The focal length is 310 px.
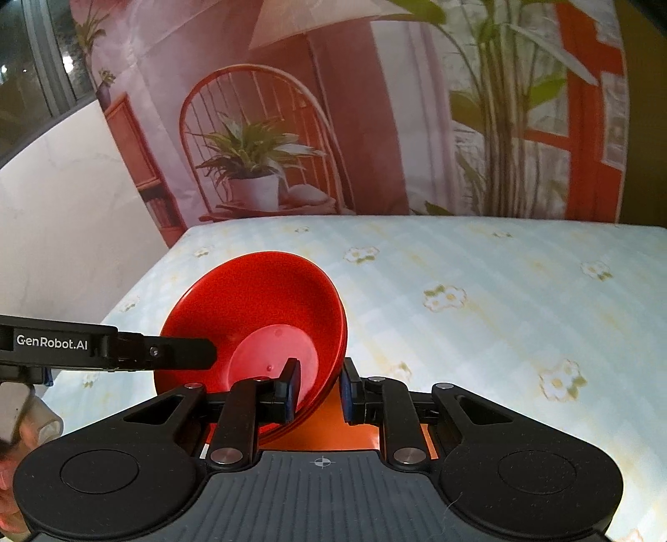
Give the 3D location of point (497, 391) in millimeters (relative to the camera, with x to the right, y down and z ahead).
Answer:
(142, 80, 211)

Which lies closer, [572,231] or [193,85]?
[572,231]

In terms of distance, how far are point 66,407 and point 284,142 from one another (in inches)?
23.43

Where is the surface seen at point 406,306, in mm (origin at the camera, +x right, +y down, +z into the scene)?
(90, 16, 316)

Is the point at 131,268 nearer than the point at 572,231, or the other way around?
the point at 572,231

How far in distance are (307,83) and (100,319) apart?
111.9 centimetres

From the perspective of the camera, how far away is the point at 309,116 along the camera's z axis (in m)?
0.491

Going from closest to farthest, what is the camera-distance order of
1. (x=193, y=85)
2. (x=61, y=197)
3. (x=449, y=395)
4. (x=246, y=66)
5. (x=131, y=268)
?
(x=449, y=395)
(x=246, y=66)
(x=193, y=85)
(x=61, y=197)
(x=131, y=268)

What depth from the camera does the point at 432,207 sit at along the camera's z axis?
514mm

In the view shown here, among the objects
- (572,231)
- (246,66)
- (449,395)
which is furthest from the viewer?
(246,66)

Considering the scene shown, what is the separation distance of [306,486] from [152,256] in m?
1.252

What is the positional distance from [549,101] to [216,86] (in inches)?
23.37

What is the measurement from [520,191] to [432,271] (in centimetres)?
23.9

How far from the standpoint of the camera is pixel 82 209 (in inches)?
33.42

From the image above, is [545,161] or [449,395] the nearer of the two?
[449,395]

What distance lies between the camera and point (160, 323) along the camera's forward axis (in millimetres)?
413

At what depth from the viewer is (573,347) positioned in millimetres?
208

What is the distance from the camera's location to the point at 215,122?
1.886ft

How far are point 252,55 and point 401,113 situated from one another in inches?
11.36

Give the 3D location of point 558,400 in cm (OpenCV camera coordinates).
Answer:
(18.8, 8.6, 18.1)

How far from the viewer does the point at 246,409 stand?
7.8 cm

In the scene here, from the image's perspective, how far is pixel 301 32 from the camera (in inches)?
14.82

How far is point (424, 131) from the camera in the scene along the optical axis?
1.398 feet
